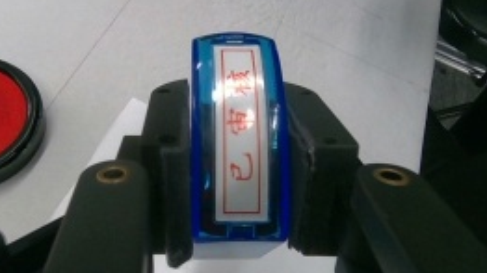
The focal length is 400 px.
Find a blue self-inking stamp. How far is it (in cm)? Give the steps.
Position in the image: (238, 110)
Edge pixels: (238, 34), (241, 240)
Size in pixels = √((241 - 238)² + (240 - 34)²) = 206 px
Real size ≈ 5.3 cm
Distance = focal length × real size / size in pixels = 400 × 5.3 / 206 = 10.3 cm
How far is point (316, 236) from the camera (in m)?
0.092
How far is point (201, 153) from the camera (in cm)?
9.5
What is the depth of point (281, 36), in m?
0.259
